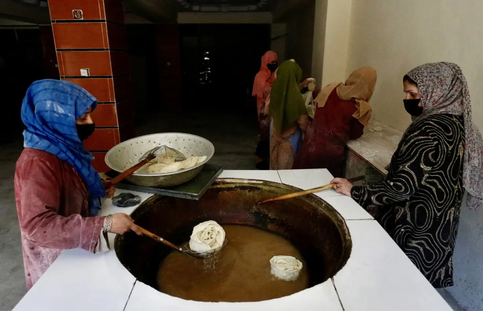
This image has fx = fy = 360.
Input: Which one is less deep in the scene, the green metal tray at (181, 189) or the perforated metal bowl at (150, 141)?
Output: Closer: the green metal tray
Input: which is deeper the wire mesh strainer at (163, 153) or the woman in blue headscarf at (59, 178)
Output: The wire mesh strainer is deeper.
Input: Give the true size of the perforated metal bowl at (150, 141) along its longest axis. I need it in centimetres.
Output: 55.4 cm or so.
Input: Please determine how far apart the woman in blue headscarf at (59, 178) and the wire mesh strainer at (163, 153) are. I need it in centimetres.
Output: My estimate is 62.2 cm.
